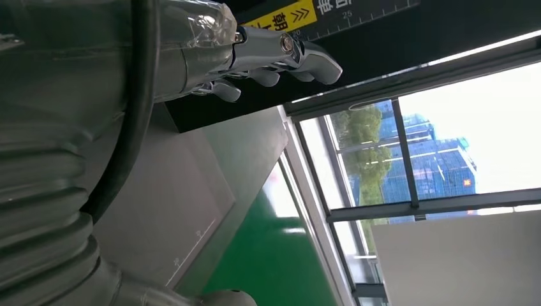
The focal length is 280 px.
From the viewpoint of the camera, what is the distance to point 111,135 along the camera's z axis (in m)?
0.272
